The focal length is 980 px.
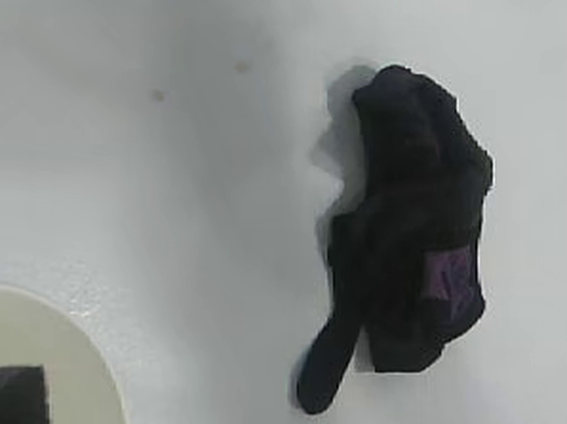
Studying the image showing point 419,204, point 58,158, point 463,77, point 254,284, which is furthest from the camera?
point 463,77

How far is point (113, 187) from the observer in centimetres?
31.5

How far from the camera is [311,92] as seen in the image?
37.9 cm

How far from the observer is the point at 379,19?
0.41m

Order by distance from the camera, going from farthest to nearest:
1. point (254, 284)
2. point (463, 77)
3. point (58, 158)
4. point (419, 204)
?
point (463, 77) → point (419, 204) → point (254, 284) → point (58, 158)

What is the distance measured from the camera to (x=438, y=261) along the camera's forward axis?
37.2 cm

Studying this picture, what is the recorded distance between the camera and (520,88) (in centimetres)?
48.0

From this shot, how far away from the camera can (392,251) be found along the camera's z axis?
38.1cm

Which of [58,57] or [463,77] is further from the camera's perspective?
[463,77]

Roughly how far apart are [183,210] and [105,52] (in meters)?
0.06

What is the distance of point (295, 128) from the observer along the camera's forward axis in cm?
37.2

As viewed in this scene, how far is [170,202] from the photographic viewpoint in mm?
329

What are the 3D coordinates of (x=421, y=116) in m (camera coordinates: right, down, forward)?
(0.058, -0.041, 0.395)

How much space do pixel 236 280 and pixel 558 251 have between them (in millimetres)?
217

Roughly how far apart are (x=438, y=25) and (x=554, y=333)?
0.565ft

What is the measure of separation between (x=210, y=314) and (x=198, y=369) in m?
0.02

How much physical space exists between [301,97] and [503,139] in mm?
137

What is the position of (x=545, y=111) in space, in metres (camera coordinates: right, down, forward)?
(0.140, -0.055, 0.494)

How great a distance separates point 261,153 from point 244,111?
17 millimetres

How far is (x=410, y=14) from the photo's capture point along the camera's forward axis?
0.43 meters

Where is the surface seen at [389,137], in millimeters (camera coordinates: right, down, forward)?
(44, -32, 394)

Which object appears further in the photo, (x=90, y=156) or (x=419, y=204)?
(x=419, y=204)

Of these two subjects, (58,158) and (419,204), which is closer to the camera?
(58,158)
